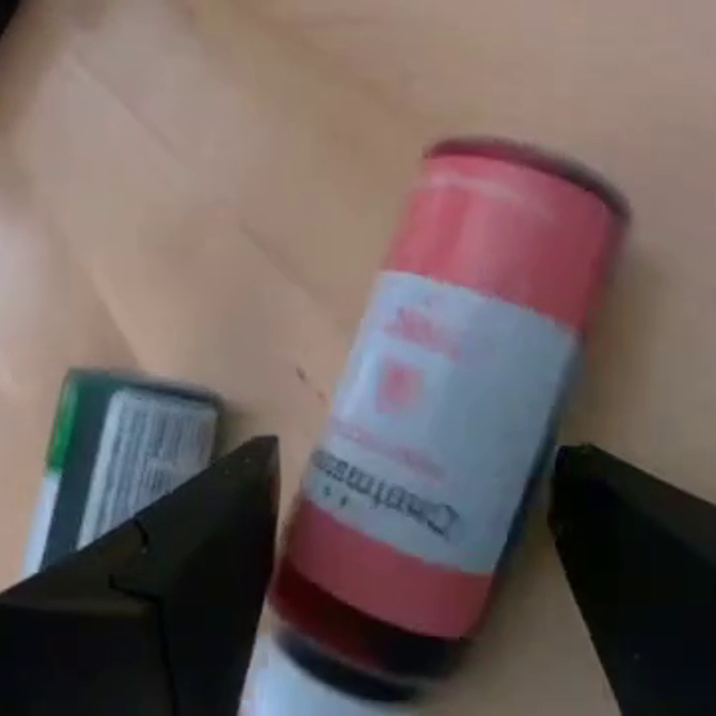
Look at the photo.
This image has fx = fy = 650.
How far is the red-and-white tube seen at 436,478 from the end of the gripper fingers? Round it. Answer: ~2cm
